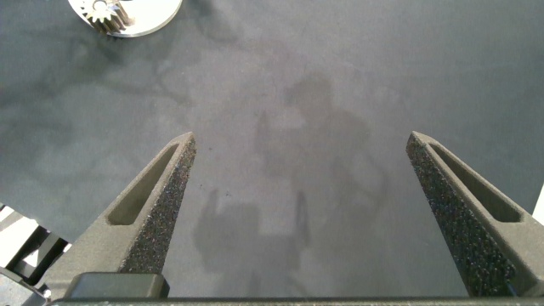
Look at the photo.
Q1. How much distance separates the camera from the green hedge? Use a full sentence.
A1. I'd need a view that shows the green hedge, and this one doesn't.

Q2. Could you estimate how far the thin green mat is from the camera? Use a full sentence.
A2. I don't see the thin green mat anywhere in the frame.

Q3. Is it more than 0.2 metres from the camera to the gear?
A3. yes

